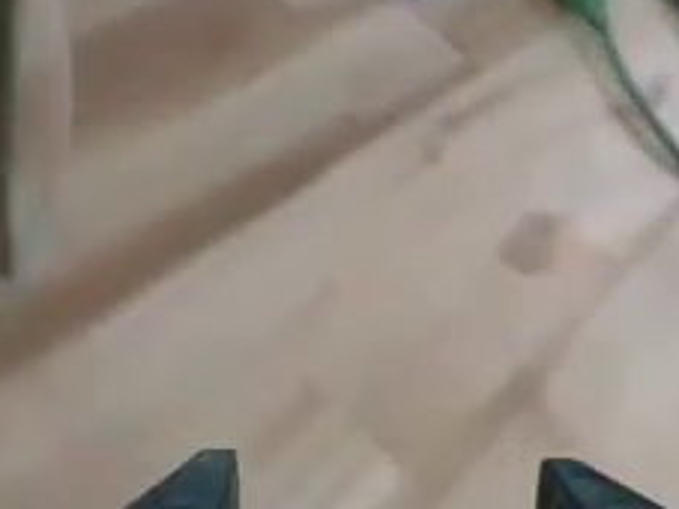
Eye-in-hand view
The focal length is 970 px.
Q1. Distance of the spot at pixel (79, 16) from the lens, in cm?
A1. Close to 32.8 cm.

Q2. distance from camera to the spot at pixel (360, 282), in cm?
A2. Maybe 30.3 cm.

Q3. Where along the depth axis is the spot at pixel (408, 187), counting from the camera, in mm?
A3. About 337 mm from the camera.

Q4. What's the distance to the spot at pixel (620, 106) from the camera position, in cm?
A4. About 41.5 cm.

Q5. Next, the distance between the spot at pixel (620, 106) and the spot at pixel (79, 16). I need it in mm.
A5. Estimated: 223 mm.

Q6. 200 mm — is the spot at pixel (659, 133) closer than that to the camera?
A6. No

